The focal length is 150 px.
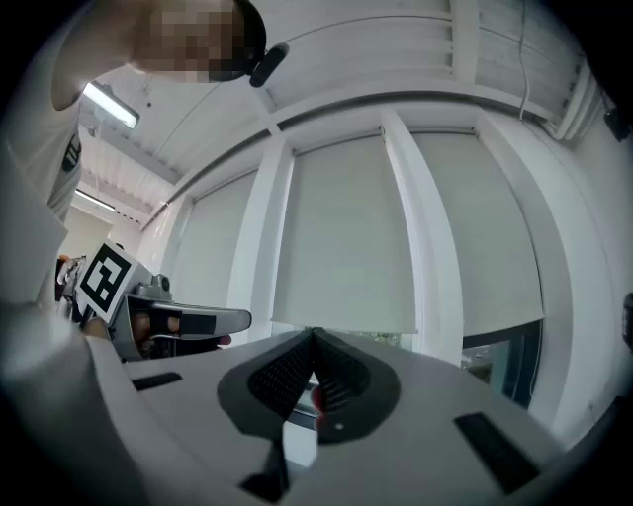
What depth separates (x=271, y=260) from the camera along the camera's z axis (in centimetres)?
85.5

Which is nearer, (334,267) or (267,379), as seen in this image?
(267,379)

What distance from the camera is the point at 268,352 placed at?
0.217 feet

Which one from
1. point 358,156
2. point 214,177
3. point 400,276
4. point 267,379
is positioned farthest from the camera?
point 214,177

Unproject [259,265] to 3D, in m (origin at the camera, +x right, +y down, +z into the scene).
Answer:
(-0.298, 0.059, 0.760)

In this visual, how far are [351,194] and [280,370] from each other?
938 millimetres

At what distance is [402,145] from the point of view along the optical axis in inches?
25.30

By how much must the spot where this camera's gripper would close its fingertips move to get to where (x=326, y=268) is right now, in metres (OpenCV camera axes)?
(0.064, 0.021, 0.670)

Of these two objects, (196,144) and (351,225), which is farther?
(196,144)

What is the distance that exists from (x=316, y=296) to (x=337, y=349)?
0.694m

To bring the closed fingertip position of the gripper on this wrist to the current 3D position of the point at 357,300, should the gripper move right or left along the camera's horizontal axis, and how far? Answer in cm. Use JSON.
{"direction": "right", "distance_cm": 20.2}

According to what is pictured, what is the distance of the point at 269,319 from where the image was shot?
78.2 centimetres

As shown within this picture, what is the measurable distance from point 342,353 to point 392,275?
67.6 centimetres

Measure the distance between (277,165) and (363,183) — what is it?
24.34 inches

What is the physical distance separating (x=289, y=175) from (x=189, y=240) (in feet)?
4.940

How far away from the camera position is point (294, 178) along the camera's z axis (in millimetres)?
1097

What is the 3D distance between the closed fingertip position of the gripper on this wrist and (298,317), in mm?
704

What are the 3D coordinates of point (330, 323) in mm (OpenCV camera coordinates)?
(71, 336, 681)

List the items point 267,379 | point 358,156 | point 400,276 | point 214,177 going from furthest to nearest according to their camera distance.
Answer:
point 214,177 > point 358,156 > point 400,276 > point 267,379

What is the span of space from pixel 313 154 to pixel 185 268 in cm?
180.5

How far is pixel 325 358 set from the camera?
82 millimetres

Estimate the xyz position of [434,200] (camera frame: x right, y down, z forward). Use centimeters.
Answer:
(48.9, -22.3, 50.3)

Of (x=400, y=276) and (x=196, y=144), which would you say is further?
(x=196, y=144)

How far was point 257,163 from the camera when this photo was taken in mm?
1388

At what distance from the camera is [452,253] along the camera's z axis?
16.69 inches

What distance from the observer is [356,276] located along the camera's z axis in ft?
2.331

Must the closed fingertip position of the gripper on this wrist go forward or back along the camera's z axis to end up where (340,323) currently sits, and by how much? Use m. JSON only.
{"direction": "forward", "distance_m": 0.558}
